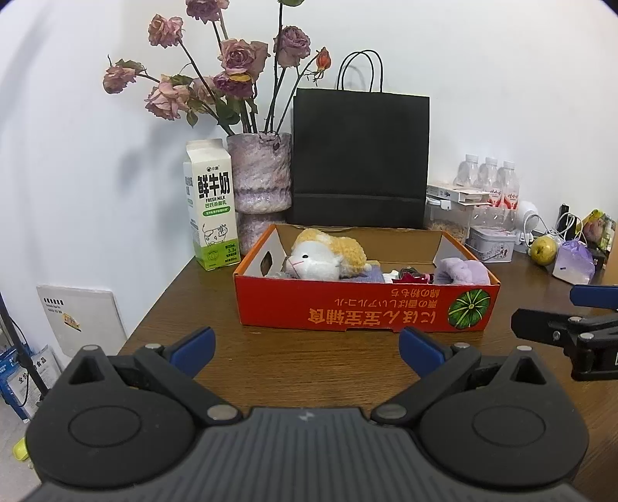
Prompt: Guess how far point (440, 118) is from the lens. Use millimetres.
Response: 560

Prompt: Guess how far point (360, 19) is from the lens. Use millimetres.
Response: 473

Prompt: Guess how far point (513, 372) is from the lens. Use millimetres.
Response: 69

Prompt: Guess how far point (247, 18) is from the lens. Use millimetres.
Response: 470

Prompt: Guess how far point (275, 150) is from the lens. Use millimetres.
Response: 476

Prompt: Guess how far point (517, 273) is from the lens. Use millimetres.
Response: 487

